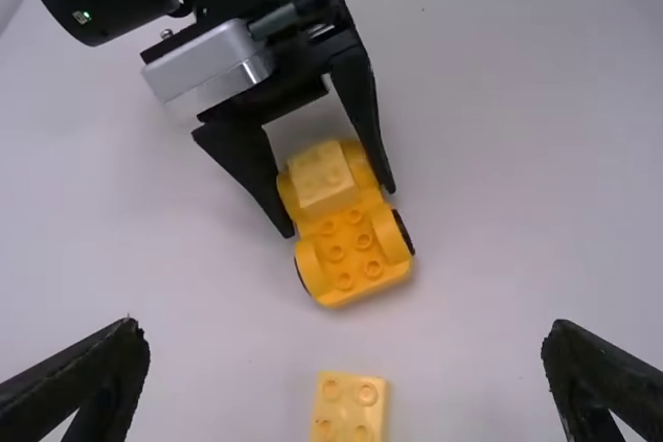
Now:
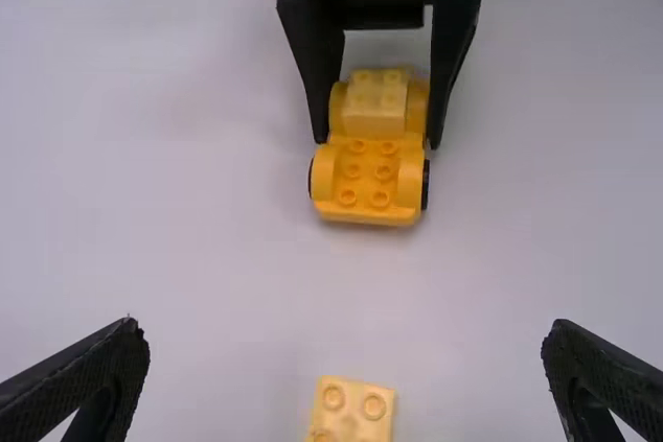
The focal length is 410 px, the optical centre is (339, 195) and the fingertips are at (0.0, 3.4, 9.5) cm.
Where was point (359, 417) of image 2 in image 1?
[354, 404]
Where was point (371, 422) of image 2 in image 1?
[366, 408]
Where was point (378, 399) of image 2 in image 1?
[370, 387]
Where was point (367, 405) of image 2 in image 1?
[361, 394]
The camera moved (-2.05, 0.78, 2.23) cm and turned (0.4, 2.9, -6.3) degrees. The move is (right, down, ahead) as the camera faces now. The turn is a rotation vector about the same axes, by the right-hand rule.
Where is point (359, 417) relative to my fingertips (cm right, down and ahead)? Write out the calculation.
Match in image 1: (354, 404)
Lens distortion: small
With the camera's turn undone = (354, 404) rotated by (-0.4, -2.9, 6.3) degrees = (310, 407)
Shift in x = 310 - 359 = -49 px
Pixels from centre = 310 - 339 = -29 px
Depth = (focal length * move right - pixels from centre * move ahead) / shift = (410 * (-2.05) - (-29) * 2.23) / (-49) = (-840.5 - (-64.67)) / (-49) = -775.83 / (-49) = 15.8 cm
Right of the camera = (x - centre x) * depth / focal length = (359 - 339) * 15.8 / 410 = 0.8 cm
Down from the camera = (y - centre y) * depth / focal length = (417 - 195) * 15.8 / 410 = 8.6 cm
From the fingertips = (right, down, depth) - fingertips = (0.8, 8.6, 15.8) - (0.0, 3.4, 9.5) = (0.8, 5.2, 6.3) cm
Between the fingers? no
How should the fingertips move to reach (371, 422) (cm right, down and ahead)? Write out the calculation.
Match in image 1: (366, 408)
Lens distortion: small
With the camera's turn undone = (366, 408) rotated by (-0.4, -2.9, 6.3) degrees = (322, 412)
Shift in x = 322 - 371 = -49 px
Pixels from centre = 322 - 339 = -17 px
Depth = (focal length * move right - pixels from centre * move ahead) / shift = (410 * (-2.05) - (-17) * 2.23) / (-49) = (-840.5 - (-37.91)) / (-49) = -802.59 / (-49) = 16.4 cm
Right of the camera = (x - centre x) * depth / focal length = (371 - 339) * 16.4 / 410 = 1.3 cm
Down from the camera = (y - centre y) * depth / focal length = (422 - 195) * 16.4 / 410 = 9.1 cm
From the fingertips = (right, down, depth) - fingertips = (1.3, 9.1, 16.4) - (0.0, 3.4, 9.5) = (1.3, 5.7, 6.9) cm
Between the fingers? no
